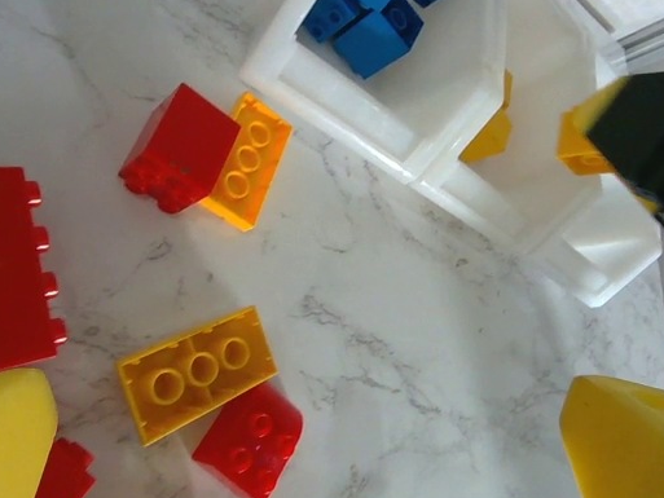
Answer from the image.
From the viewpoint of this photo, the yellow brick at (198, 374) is 201 mm away.
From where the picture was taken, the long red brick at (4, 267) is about 151 mm away.
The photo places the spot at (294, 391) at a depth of 252 mm.
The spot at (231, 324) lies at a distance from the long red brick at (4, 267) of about 90 mm.
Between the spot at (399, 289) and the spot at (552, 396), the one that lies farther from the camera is the spot at (552, 396).
